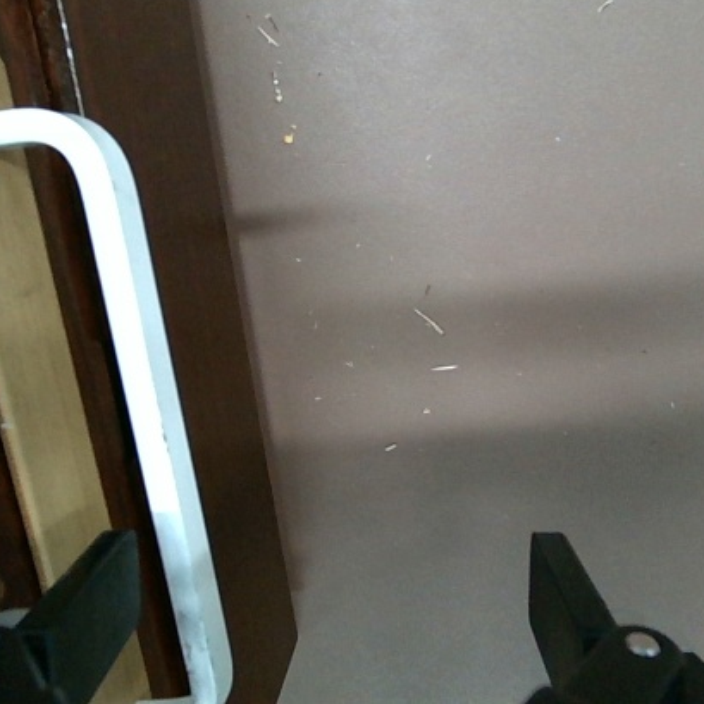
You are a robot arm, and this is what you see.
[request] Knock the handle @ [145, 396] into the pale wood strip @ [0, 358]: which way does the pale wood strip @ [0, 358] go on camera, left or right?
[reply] left
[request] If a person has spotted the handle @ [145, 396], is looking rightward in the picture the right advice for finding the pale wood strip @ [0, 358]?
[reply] no
